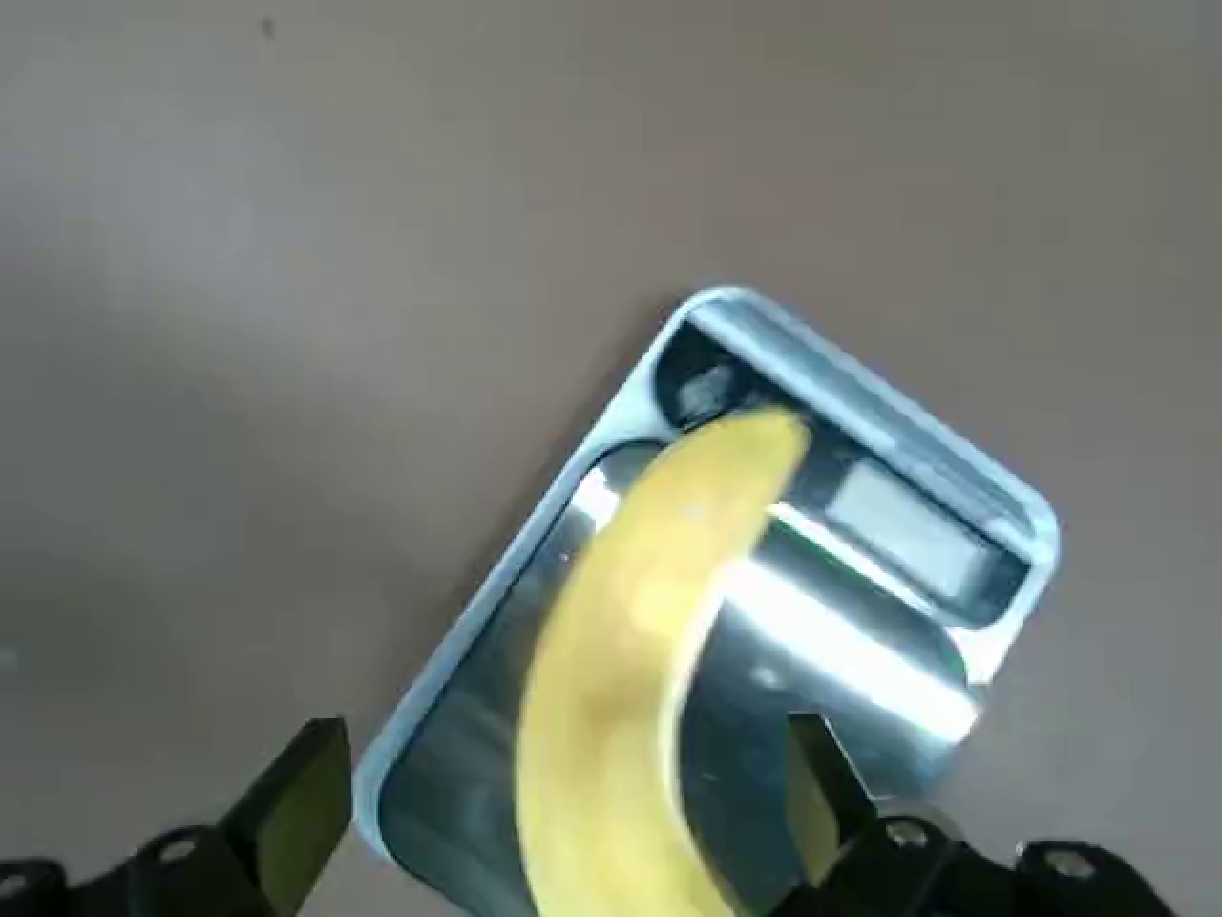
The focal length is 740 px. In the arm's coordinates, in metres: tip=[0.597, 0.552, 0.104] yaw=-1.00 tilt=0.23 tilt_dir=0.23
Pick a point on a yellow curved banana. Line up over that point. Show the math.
Yellow curved banana: pixel (608, 849)
Going straight down, the gripper lands at: (571, 698)
Offset right in the image ≈ 0.009 m
Offset up in the image ≈ -0.034 m
Image right, in the arm's axes = (cos(yaw), sin(yaw)) = (cos(-1.00), sin(-1.00)) = (0.540, -0.841)
Image up, in the arm's axes = (-sin(yaw), cos(yaw)) = (0.841, 0.540)
Move = offset right * image right + offset up * image up = 0.009 * (0.540, -0.841) + (-0.034) * (0.841, 0.540) = (-0.024, -0.026) m
Goal = tip + move = (0.597, 0.552) + (-0.024, -0.026) = (0.573, 0.526) m
Length of the move = sqrt((-0.024)^2 + (-0.026)^2) = 0.035 m
Lined up before moving (within 0.02 m)? 0.035 >= 0.02, so no
